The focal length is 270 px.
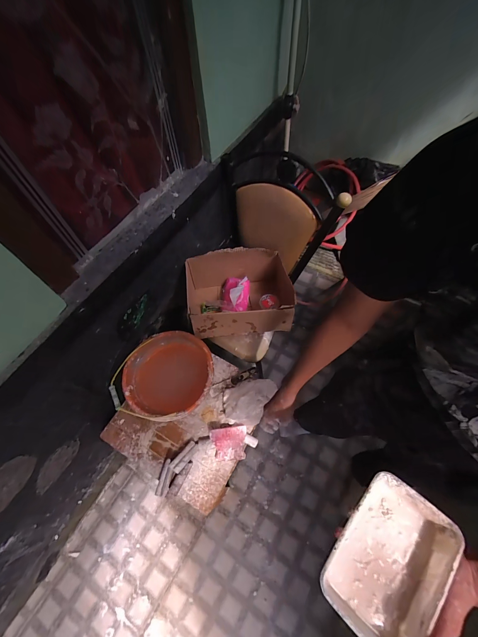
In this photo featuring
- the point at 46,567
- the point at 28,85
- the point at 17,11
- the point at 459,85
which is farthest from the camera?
the point at 46,567

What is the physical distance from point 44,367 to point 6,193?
37.6cm

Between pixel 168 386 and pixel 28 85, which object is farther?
pixel 168 386

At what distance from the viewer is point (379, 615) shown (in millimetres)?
315

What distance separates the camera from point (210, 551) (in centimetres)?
108.4

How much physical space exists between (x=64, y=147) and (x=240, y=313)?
1.871 feet

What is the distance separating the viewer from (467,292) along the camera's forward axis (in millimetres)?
243

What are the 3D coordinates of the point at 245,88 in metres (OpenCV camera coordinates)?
(0.016, -0.535, 0.618)

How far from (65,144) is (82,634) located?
1.589 metres

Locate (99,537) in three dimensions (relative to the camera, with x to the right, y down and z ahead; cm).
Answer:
(-58.1, 91.1, 110.5)

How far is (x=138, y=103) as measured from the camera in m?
0.593

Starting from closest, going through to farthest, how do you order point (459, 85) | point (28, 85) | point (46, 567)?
point (28, 85) < point (459, 85) < point (46, 567)

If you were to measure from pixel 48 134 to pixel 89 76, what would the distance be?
0.418ft

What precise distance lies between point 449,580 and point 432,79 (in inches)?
42.95

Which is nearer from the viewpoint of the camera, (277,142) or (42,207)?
(42,207)

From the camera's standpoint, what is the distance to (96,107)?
50.0 cm

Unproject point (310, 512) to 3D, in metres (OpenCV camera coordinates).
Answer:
(0.303, 0.822, 1.122)

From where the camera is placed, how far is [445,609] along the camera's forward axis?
0.974 ft

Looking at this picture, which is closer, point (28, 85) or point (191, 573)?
point (28, 85)

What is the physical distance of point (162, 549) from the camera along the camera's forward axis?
42.87 inches

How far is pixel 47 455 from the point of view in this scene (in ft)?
2.518

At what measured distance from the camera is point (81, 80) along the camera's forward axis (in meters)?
0.465

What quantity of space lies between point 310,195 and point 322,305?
500mm
